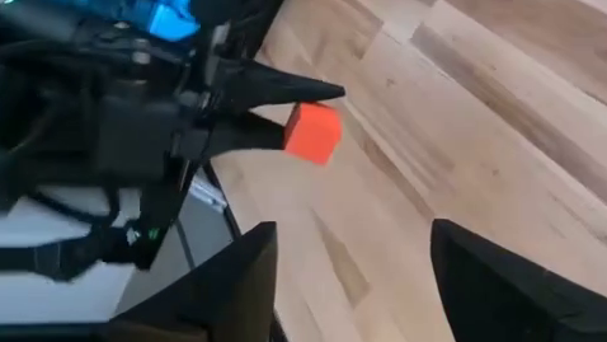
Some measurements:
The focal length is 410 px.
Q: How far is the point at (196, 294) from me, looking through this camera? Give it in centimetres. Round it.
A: 7 cm.
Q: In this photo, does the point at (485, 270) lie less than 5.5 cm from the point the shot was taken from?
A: No.
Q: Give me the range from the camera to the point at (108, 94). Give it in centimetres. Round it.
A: 25 cm.
